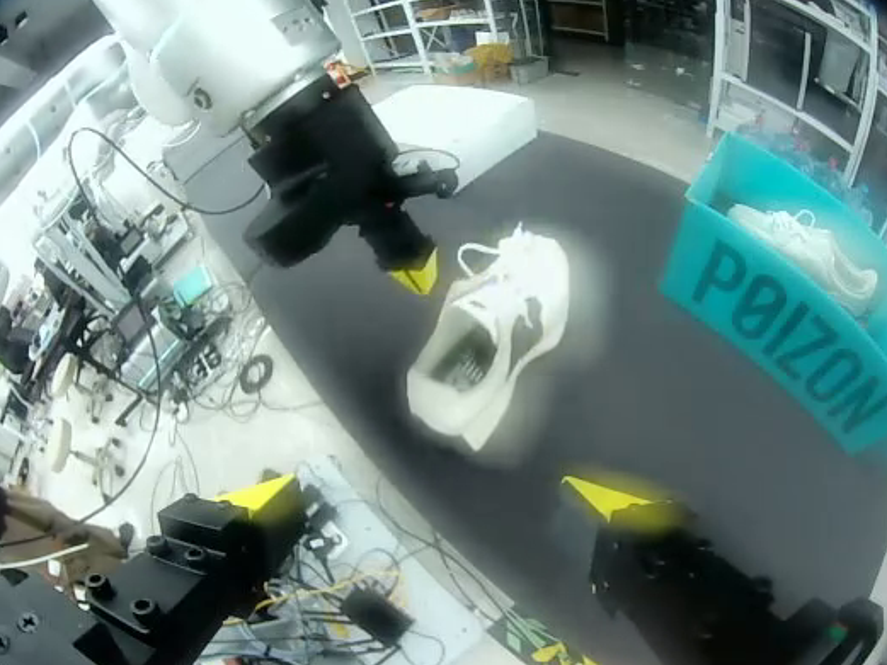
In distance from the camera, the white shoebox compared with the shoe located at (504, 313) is farther.
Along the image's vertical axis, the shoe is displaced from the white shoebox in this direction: down.
